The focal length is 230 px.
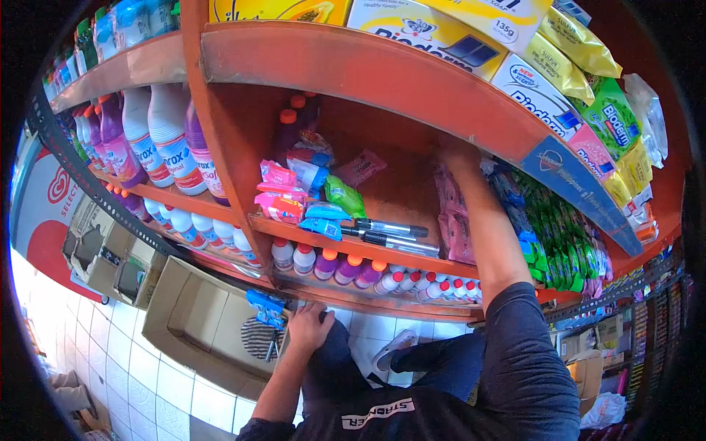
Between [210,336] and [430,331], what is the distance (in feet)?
3.215

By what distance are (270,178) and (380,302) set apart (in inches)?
28.41

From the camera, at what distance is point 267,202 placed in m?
0.271

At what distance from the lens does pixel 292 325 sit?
44.3 centimetres

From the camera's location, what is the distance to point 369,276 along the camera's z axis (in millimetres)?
535

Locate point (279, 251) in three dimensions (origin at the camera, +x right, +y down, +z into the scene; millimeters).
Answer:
(-175, 68, 494)

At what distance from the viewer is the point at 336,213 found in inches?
12.02

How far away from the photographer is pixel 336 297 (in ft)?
2.734

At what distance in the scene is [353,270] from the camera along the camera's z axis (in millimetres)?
519

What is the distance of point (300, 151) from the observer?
1.043 feet

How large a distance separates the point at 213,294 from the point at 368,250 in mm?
788

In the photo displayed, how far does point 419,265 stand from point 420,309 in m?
0.618

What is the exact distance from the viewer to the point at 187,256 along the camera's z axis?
24.64 inches

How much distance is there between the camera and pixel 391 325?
35.69 inches

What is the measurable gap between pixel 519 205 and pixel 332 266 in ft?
1.460

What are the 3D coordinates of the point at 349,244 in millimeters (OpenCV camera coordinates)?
(-10, 34, 347)

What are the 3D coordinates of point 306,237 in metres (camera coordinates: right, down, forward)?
(-0.079, 0.025, 0.356)
